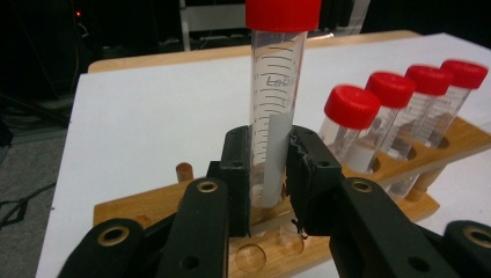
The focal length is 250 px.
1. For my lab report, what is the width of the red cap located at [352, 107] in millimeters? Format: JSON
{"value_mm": 19}
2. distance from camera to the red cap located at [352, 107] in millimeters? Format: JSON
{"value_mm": 97}
